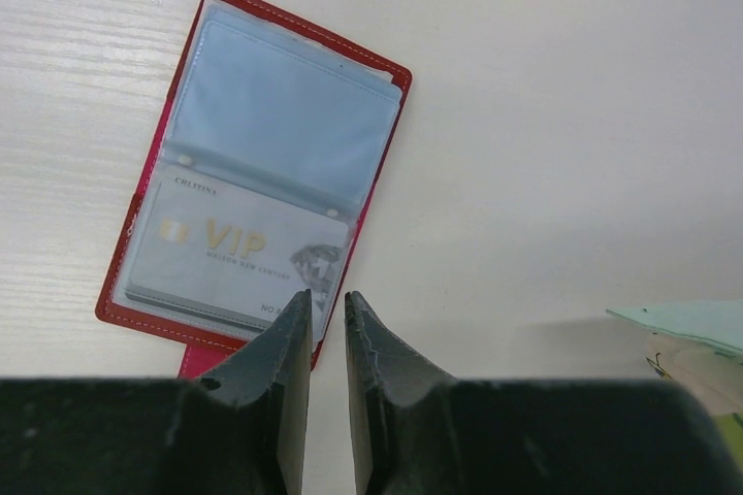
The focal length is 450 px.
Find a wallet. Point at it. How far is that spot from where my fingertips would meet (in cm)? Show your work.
Where the fingertips would meet: at (327, 299), depth ≈ 15.0 cm
Wallet: at (284, 103), depth ≈ 20.1 cm
Ahead = object depth - fingertip depth = 20.1 - 15.0 = 5.1 cm
Right of the fingertips ≈ -2.0 cm
Down from the fingertips ≈ -8.2 cm
Distance = √(ahead² + right² + down²) = √(5.1² + (-2.0)² + (-8.2)²) = 9.9 cm
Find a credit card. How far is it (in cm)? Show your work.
Location: (235, 248)
Edge pixels: (138, 228), (336, 280)
Size in pixels = √((336 - 138)² + (280 - 228)²) = 205 px
Real size ≈ 9.1 cm
Depth = focal length × real size / size in pixels = 450 × 9.1 / 205 = 20.0 cm
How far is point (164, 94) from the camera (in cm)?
19.6
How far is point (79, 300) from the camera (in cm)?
19.4
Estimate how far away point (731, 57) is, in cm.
27.8
